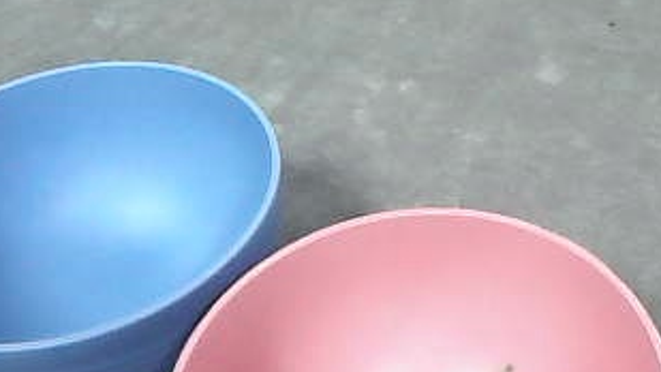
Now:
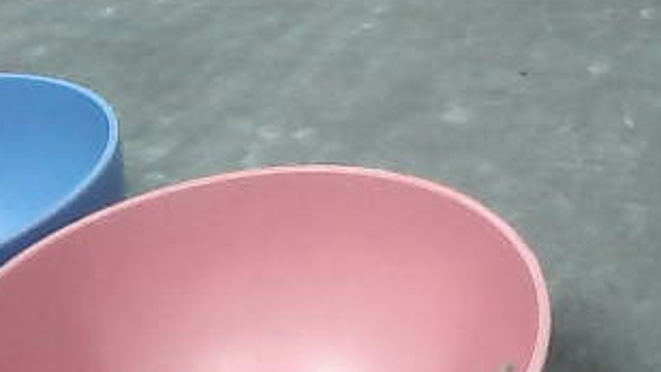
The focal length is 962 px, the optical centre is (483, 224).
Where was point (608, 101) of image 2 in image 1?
out of view
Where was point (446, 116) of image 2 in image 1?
[540, 74]
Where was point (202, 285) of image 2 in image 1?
[359, 301]
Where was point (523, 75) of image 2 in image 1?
[612, 27]
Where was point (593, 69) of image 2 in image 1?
out of view
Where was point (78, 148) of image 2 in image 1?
[231, 142]
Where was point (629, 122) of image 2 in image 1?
out of view
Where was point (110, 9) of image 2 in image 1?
out of view
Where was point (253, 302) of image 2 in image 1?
[400, 314]
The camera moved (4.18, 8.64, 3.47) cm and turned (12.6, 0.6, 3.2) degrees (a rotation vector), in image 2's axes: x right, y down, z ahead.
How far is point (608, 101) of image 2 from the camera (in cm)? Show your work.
In image 1: out of view, so can't triangulate
Estimated depth: about 48.6 cm
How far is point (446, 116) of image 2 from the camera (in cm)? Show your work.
In image 1: (540, 74)
Lens distortion: small
With the camera's turn undone = (540, 74) rotated by (-12.6, -0.6, -3.2) degrees = (527, 284)
Disparity in y = 284 - 116 = 168 px
Pixels from centre = 284 - 224 = 60 px
Depth = (focal length * move down - pixels from centre * move ahead) / disparity = (962 * 8.64 - 60 * 3.47) / 168 = (8311.68 - 208.2) / 168 = 8103.48 / 168 = 48.2 cm
